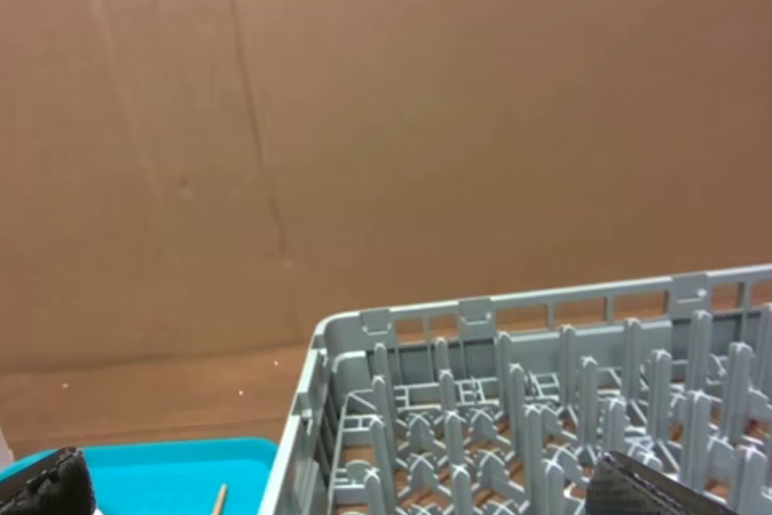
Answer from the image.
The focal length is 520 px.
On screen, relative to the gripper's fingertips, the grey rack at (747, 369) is higher.
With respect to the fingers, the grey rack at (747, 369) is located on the right.
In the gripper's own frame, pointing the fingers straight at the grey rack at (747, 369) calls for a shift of 0.288 m to the right and 0.133 m down.
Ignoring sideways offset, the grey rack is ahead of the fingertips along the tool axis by 0.237 m.
